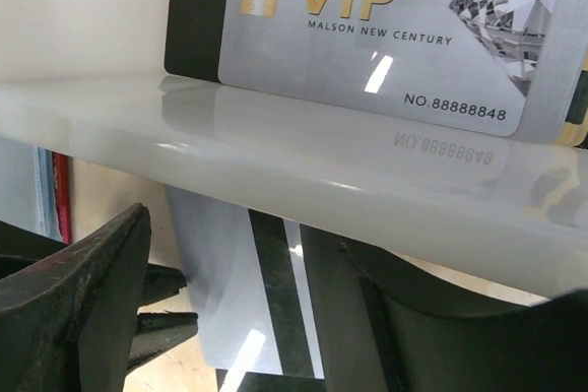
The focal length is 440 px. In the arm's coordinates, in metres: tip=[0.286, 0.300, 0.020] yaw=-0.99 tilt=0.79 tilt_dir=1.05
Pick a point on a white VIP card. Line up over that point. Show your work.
White VIP card: at (392, 5)
Spot straight below the gripper: (242, 201)
Gap right in the image ≈ 0.048 m
Gap up in the image ≈ 0.066 m
Image right, in the arm's axes = (cos(yaw), sin(yaw)) = (cos(-0.99), sin(-0.99)) = (0.549, -0.836)
Image up, in the arm's axes = (-sin(yaw), cos(yaw)) = (0.836, 0.549)
Move = gap right × image right + gap up × image up = 0.048 × (0.549, -0.836) + 0.066 × (0.836, 0.549) = (0.082, -0.004) m
Target = tip + move = (0.286, 0.300) + (0.082, -0.004) = (0.368, 0.296) m
Distance to move = √(0.082² + (-0.004)²) = 0.082 m
Already lined up (within 0.02 m)? 0.082 ≥ 0.02, so no
